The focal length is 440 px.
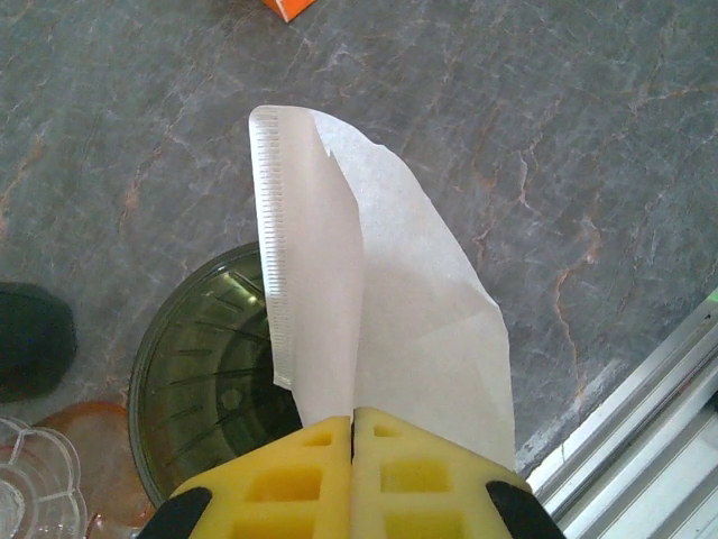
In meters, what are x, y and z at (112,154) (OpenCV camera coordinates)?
(-0.201, -0.097, 0.366)

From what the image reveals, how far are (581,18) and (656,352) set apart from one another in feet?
0.881

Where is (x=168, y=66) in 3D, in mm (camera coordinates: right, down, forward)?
(-159, -175, 376)

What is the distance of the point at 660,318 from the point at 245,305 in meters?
0.299

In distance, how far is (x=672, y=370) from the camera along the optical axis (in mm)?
305

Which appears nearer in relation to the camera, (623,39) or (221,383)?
(221,383)

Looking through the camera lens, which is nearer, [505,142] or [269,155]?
[269,155]

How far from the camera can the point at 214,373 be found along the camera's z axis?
0.168 m

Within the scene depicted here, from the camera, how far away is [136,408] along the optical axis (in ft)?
0.465

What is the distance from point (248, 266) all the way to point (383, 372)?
0.211 feet

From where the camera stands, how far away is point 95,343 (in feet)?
1.113

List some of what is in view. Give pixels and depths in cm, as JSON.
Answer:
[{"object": "white paper coffee filter", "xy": [381, 292], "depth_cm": 11.3}, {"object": "dark green dripper", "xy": [213, 371], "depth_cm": 16.8}]

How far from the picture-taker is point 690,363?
305 millimetres

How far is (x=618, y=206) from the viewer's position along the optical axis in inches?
12.90

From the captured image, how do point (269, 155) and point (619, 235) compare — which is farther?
point (619, 235)

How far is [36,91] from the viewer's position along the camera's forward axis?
382mm

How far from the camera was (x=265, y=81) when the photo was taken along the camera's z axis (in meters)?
0.367

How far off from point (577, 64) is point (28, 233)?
46.6 centimetres
